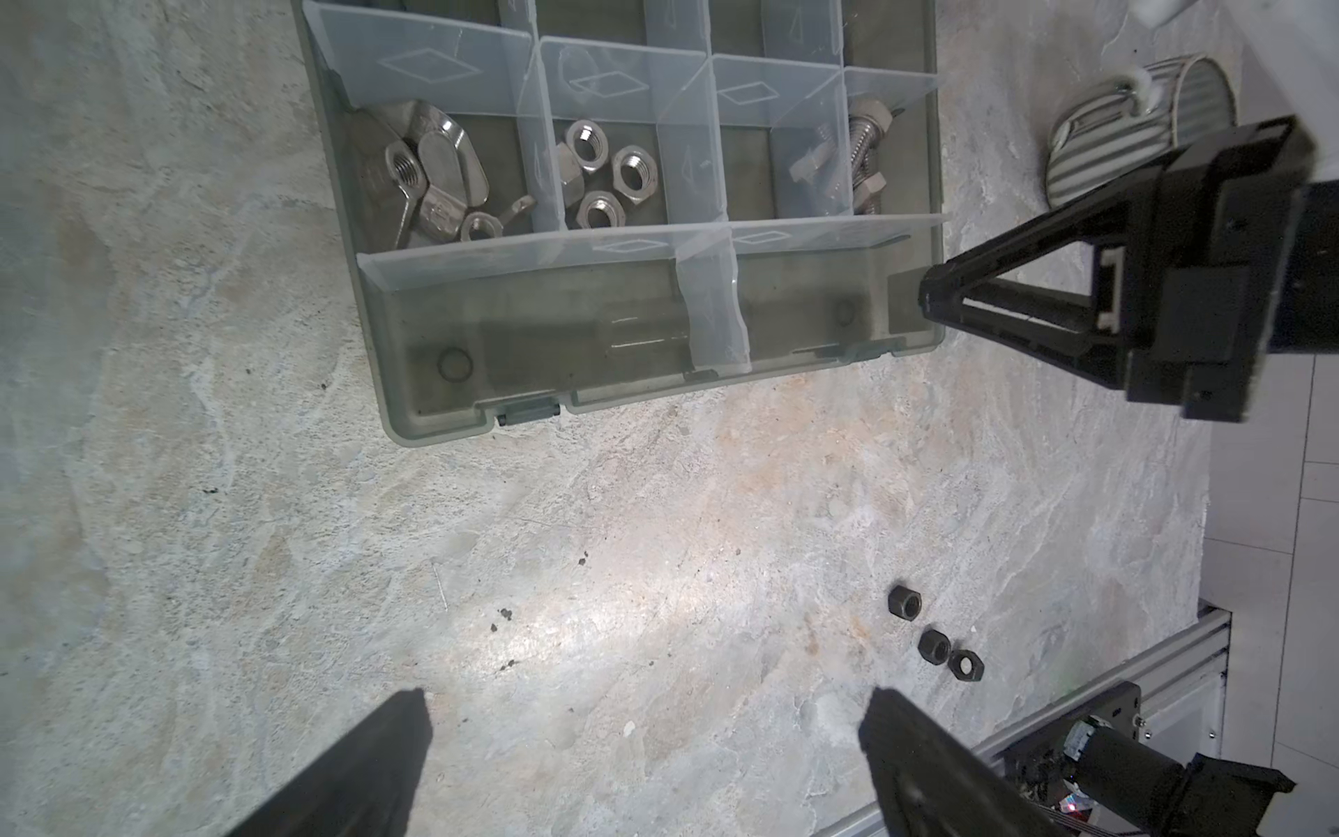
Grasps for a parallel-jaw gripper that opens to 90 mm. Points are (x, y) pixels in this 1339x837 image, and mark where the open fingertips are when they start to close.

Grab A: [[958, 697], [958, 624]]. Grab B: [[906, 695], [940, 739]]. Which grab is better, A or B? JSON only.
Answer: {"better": "A", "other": "misses"}

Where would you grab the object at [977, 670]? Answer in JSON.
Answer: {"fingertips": [[948, 688], [968, 635]]}

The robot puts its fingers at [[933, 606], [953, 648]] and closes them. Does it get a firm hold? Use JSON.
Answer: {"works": false, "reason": "slips"}

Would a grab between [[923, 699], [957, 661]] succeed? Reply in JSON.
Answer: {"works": false, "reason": "misses"}

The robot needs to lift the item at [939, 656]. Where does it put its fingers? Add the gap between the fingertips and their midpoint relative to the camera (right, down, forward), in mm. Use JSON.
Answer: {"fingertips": [[918, 671], [939, 617]], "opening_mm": 43, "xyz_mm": [225, 149, 372]}

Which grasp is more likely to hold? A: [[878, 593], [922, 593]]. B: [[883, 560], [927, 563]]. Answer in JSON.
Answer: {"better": "A", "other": "misses"}

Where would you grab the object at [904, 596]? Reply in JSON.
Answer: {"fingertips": [[890, 628], [909, 572]]}

